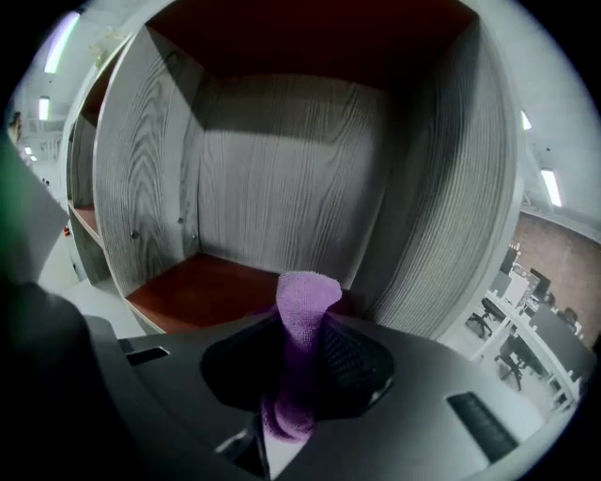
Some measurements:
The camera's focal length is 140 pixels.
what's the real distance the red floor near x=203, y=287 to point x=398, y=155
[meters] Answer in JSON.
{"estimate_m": 0.262}

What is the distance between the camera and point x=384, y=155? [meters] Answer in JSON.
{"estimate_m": 0.132}

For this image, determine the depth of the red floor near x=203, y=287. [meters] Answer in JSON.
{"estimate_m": 0.143}

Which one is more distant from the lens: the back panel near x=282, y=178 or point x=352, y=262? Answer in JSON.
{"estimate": "point x=352, y=262"}

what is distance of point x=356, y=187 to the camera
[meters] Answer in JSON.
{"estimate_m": 0.151}

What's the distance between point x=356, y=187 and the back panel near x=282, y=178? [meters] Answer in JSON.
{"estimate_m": 0.087}

